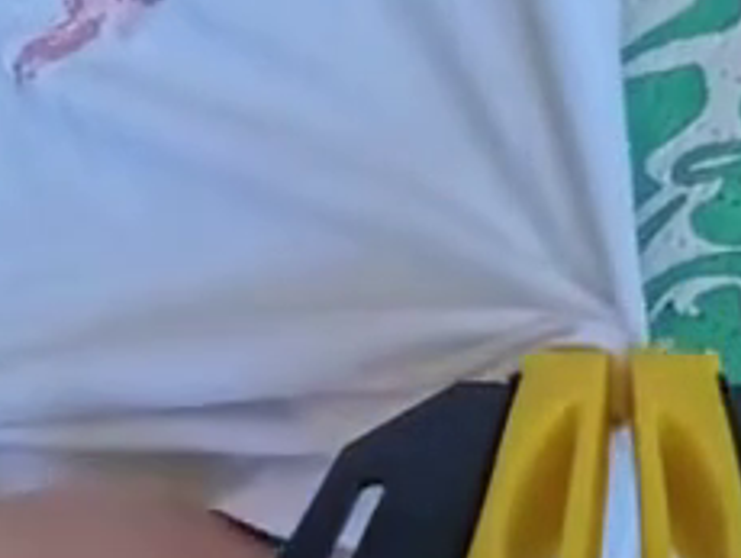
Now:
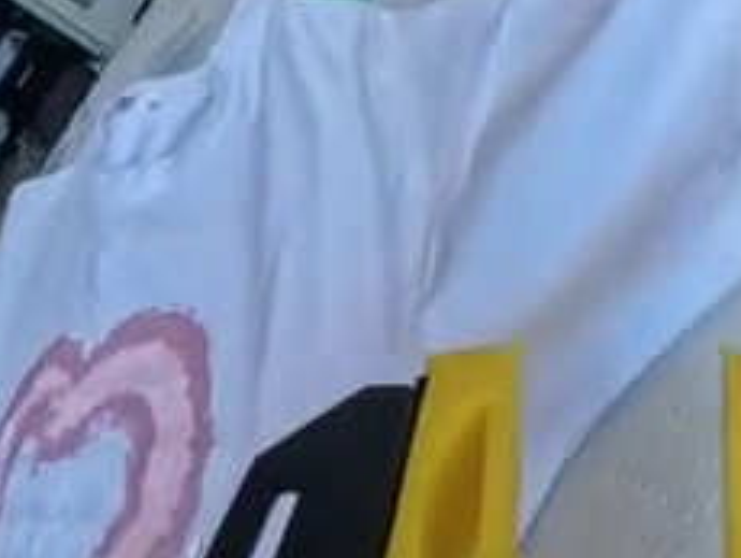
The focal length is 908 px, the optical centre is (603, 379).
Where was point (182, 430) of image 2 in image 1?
out of view
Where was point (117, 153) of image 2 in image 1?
out of view
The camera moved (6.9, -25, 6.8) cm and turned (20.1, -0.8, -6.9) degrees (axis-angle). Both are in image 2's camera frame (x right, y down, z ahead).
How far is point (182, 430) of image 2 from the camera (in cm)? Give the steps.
In image 1: out of view, so can't triangulate
Estimated depth ~ 34.5 cm
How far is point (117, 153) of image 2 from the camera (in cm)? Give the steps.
In image 1: out of view, so can't triangulate
Estimated depth ~ 45.5 cm
